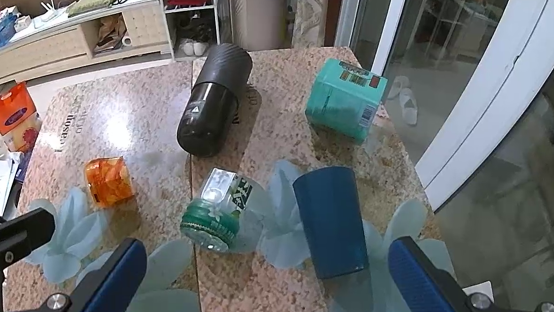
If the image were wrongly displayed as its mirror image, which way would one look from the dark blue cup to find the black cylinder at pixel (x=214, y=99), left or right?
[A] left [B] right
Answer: [B]
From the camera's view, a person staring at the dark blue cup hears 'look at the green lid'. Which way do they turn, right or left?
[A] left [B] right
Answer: [A]
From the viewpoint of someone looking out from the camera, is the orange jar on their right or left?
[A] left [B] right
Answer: [A]
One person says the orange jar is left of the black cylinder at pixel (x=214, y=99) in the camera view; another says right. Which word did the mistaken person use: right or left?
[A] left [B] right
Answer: [B]
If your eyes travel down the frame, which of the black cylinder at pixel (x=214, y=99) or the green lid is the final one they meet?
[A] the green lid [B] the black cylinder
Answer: [A]
